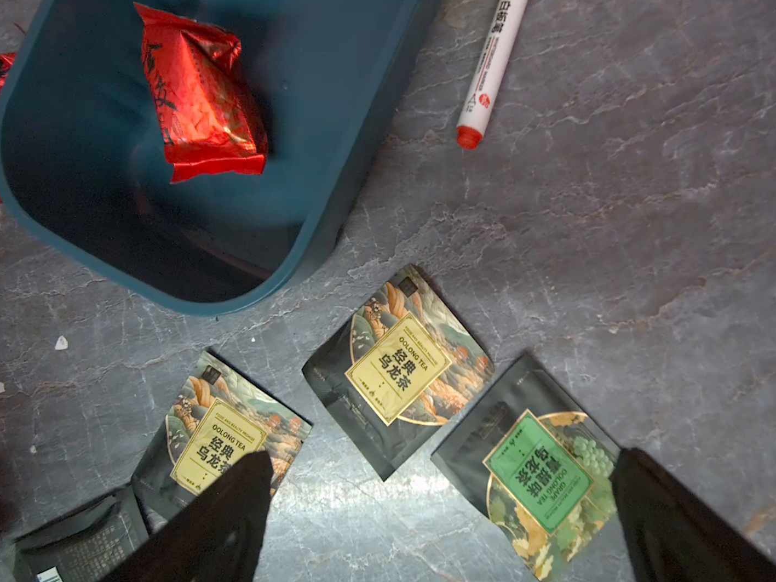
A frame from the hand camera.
Q: relative position of the marker pen wrt fingertips in gripper coords
Use inches.
A: 1.3 right, then 3.9 up, then 7.0 forward
Q: distance left right from fingers to the green-label sachet seen at 538,466? Use inches.
A: 2.2 right
Q: what sideways move puts the gripper in line with the outer yellow-label sachet seen at 226,444? Use inches.
A: 5.0 left
